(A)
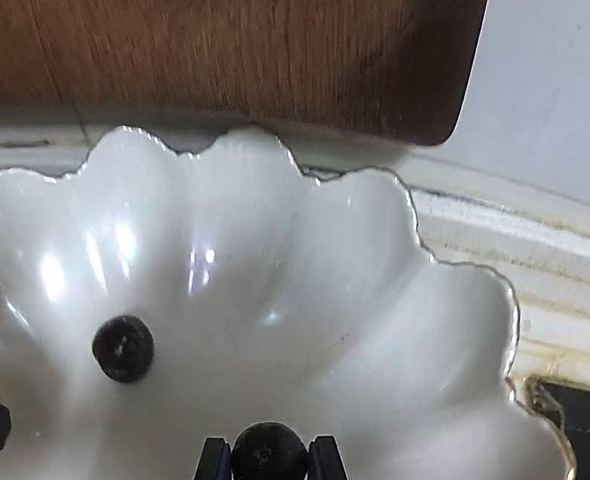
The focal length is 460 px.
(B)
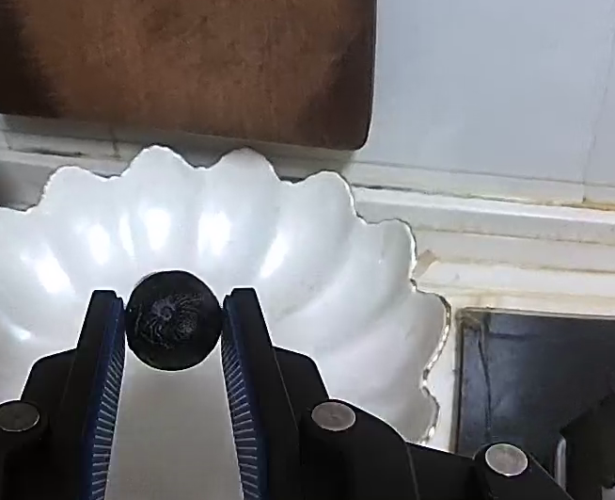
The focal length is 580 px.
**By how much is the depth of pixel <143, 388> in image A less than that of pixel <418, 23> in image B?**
0.127 m.

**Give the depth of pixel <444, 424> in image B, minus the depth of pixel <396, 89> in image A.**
0.165 m.

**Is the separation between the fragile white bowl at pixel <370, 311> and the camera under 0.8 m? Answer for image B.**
Yes.

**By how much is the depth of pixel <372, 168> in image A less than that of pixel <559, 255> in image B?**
0.202 m.

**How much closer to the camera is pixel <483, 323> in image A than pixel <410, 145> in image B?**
0.219 m.

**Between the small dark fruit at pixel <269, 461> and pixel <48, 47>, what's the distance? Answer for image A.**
About 0.175 m.

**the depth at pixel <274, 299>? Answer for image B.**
About 0.363 m.

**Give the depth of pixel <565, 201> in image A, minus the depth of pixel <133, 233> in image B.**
-0.179 m.

